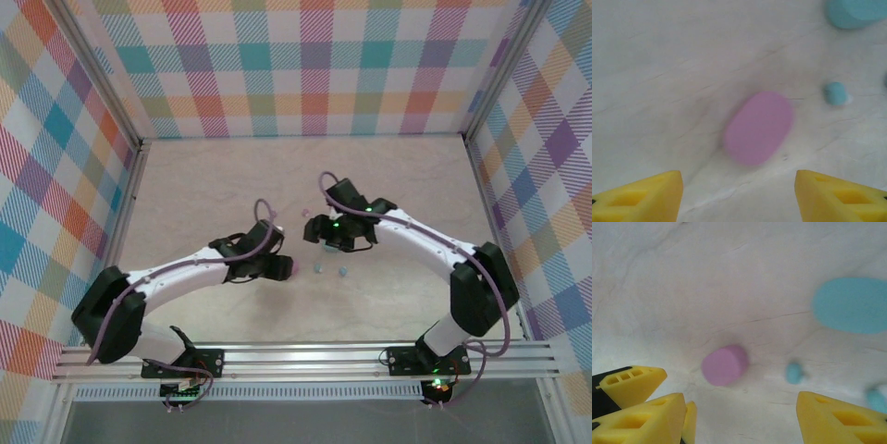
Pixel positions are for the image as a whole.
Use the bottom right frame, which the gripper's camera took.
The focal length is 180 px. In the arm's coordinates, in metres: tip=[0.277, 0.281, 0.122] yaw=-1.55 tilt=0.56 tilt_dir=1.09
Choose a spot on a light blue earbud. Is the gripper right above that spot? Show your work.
Light blue earbud: at (794, 372)
Spot straight below the gripper: (792, 348)
Gap right in the image ≈ 0.007 m
Gap up in the image ≈ -0.021 m
Image right, in the arm's axes = (cos(yaw), sin(yaw)) = (cos(-1.55), sin(-1.55)) = (0.021, -1.000)
Image up, in the arm's axes = (-sin(yaw), cos(yaw)) = (1.000, 0.021)
Move = gap right × image right + gap up × image up = 0.007 × (0.021, -1.000) + (-0.021) × (1.000, 0.021) = (-0.021, -0.007) m
Goal = tip + move = (0.277, 0.281) + (-0.021, -0.007) = (0.256, 0.274) m
Length of the move = √((-0.021)² + (-0.007)²) = 0.022 m
Lined up (within 0.02 m)? 0.022 ≥ 0.02, so no
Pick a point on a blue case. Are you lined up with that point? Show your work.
Blue case: at (852, 305)
Spot straight below the gripper: (792, 348)
Gap right in the image ≈ 0.049 m
Gap up in the image ≈ 0.045 m
Image right, in the arm's axes = (cos(yaw), sin(yaw)) = (cos(-1.55), sin(-1.55)) = (0.021, -1.000)
Image up, in the arm's axes = (-sin(yaw), cos(yaw)) = (1.000, 0.021)
Move = gap right × image right + gap up × image up = 0.049 × (0.021, -1.000) + 0.045 × (1.000, 0.021) = (0.046, -0.048) m
Goal = tip + move = (0.277, 0.281) + (0.046, -0.048) = (0.323, 0.233) m
Length of the move = √(0.046² + (-0.048)²) = 0.066 m
Lined up (within 0.02 m)? 0.066 ≥ 0.02, so no
